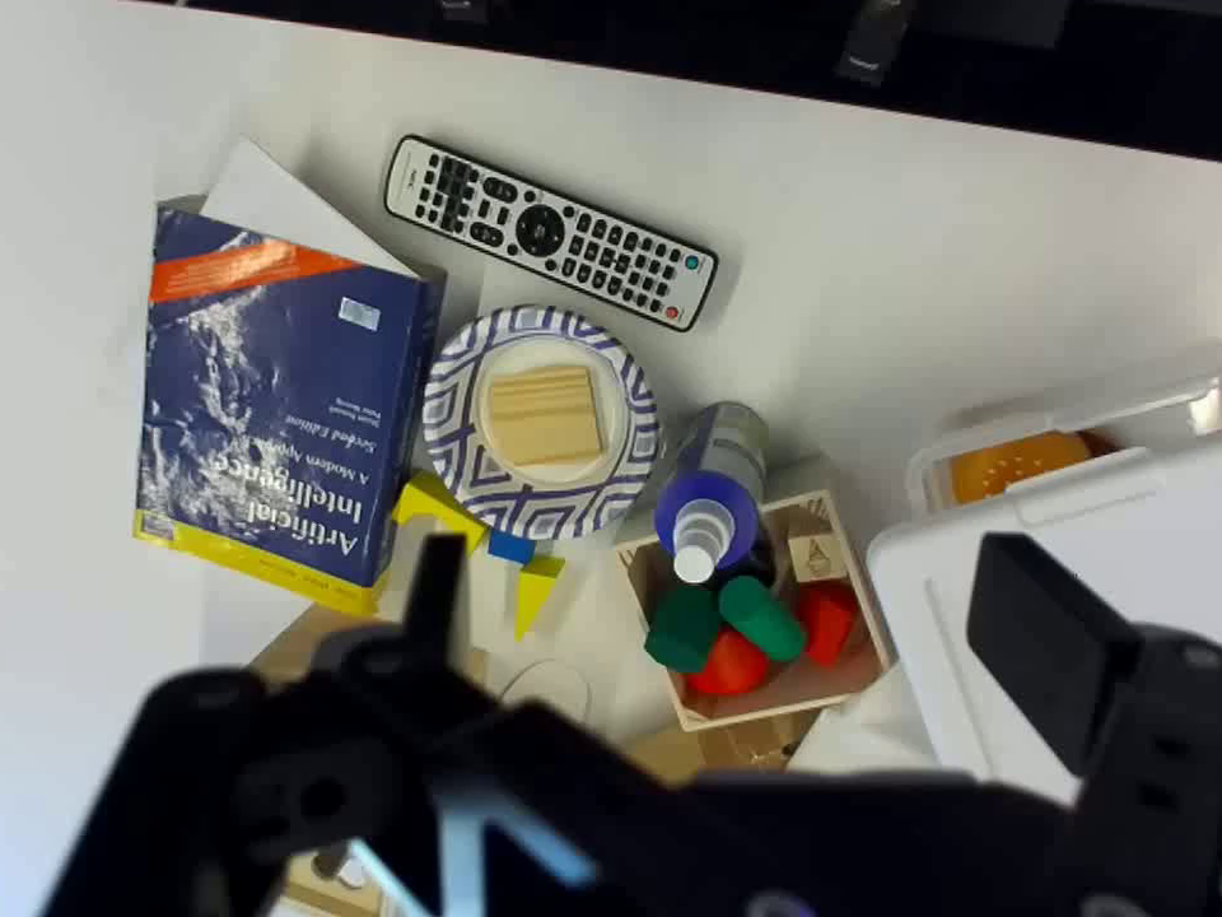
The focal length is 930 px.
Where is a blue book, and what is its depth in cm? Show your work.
Position in the image: (269, 395)
Edge pixels: (144, 379), (410, 445)
Span in pixels = √((410 − 144)² + (445 − 379)²) = 274 px
Real span ≈ 18.5 cm
Distance from the camera = focal length × real span ÷ span in pixels = 930 × 18.5 ÷ 274 = 62.8 cm
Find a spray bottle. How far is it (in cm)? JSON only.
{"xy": [718, 485], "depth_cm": 45.7}
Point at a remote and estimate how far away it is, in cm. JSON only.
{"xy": [551, 233], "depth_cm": 55.9}
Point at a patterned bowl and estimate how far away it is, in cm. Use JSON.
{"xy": [630, 428], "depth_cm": 56.8}
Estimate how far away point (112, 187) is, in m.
0.640
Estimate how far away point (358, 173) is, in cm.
59.7
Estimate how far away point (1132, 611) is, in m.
0.434
